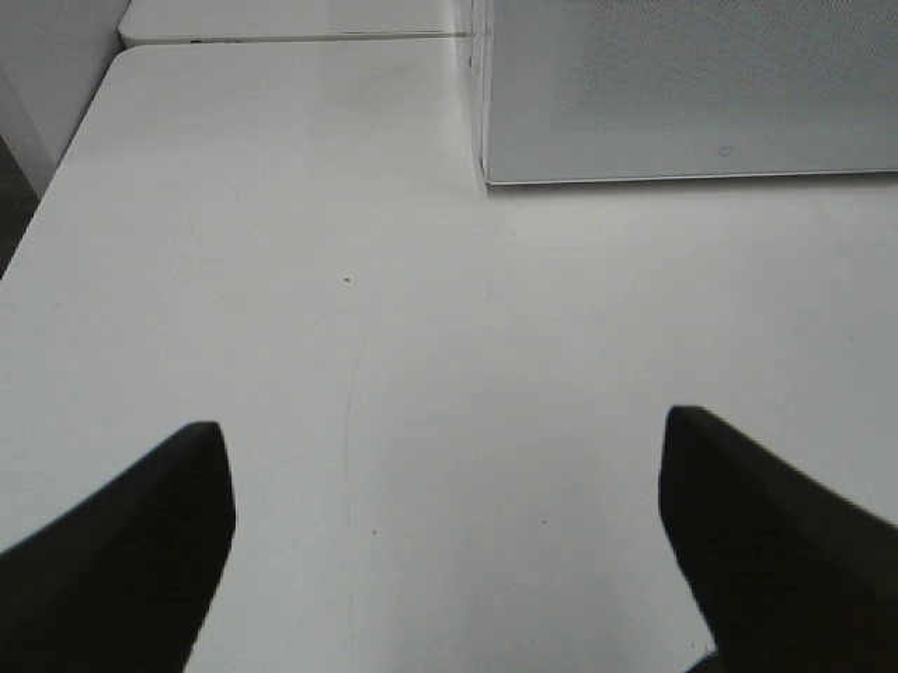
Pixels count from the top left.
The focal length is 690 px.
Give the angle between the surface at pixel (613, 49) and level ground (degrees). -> Around 88°.
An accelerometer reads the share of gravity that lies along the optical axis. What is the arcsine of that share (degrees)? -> Around 52°.
